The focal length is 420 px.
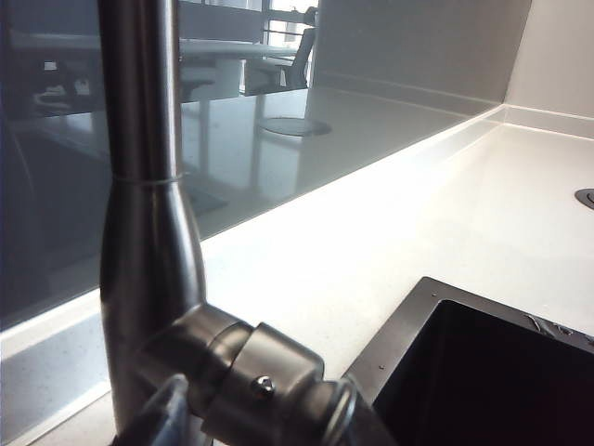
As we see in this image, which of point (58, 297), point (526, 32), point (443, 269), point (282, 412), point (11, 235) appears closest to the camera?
point (282, 412)

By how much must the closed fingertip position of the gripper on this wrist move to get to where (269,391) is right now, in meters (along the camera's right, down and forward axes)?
(-0.003, 0.020, 0.050)

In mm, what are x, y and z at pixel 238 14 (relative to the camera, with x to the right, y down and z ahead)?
(-42, -133, 270)

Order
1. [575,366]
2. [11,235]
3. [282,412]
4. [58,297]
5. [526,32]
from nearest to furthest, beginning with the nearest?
[282,412]
[11,235]
[58,297]
[575,366]
[526,32]

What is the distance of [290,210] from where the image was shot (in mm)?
366

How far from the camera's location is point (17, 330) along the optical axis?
20.3 centimetres

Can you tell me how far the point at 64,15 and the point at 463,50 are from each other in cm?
66.8

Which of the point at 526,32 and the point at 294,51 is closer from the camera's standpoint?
the point at 294,51

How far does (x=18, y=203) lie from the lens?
0.19m

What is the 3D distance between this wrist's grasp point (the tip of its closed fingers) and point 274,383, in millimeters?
55

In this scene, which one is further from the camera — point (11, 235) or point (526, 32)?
point (526, 32)

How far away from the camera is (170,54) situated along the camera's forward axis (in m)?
0.14

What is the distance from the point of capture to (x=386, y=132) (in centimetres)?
54.1

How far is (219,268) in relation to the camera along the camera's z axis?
30.3 cm

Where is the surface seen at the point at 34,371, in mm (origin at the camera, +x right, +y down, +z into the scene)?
(-131, 71, 204)

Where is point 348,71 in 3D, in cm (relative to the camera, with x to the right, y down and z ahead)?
(4.3, -15.0, 41.3)

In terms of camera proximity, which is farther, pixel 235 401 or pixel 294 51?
pixel 294 51

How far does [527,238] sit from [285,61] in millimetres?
349

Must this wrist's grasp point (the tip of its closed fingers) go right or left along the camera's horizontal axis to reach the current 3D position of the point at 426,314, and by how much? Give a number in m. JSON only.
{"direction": "right", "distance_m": 0.104}

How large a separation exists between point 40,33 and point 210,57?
10.1 cm

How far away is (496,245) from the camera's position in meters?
0.46

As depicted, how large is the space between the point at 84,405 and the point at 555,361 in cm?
32.0

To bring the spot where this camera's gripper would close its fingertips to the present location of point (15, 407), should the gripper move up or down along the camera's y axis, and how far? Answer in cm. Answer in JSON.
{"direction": "down", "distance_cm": 5.0}

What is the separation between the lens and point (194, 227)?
0.17 m

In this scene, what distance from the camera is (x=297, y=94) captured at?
35.3 centimetres

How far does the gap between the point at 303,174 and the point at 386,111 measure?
18.2 centimetres

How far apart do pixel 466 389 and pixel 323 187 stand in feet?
0.73
